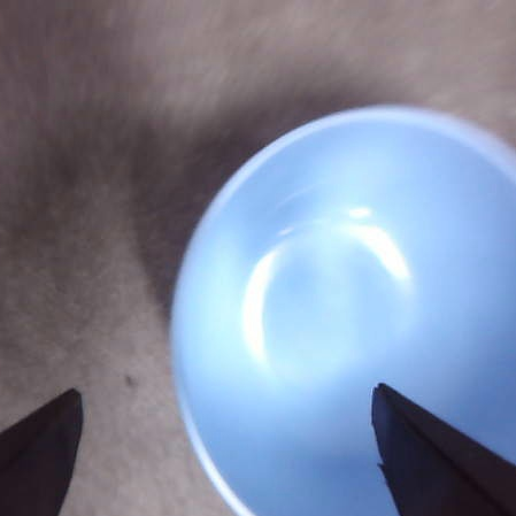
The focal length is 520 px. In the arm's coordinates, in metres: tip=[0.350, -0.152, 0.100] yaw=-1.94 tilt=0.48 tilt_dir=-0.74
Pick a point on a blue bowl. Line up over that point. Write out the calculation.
Blue bowl: at (385, 246)
Going straight down, the gripper lands at: (210, 384)
Gap right in the picture ≈ 0.071 m
Gap up in the picture ≈ 0.047 m
Picture right, in the arm's axes = (cos(yaw), sin(yaw)) = (cos(-1.94), sin(-1.94)) = (-0.361, -0.933)
Picture up, in the arm's axes = (-sin(yaw), cos(yaw)) = (0.933, -0.361)
Move = gap right * picture right + gap up * picture up = 0.071 * (-0.361, -0.933) + 0.047 * (0.933, -0.361) = (0.018, -0.083) m
Target = tip + move = (0.350, -0.152) + (0.018, -0.083) = (0.368, -0.235) m
Distance to move = sqrt(0.018^2 + (-0.083)^2) = 0.085 m
Lined up to begin with (within 0.02 m)? 0.085 >= 0.02, so no
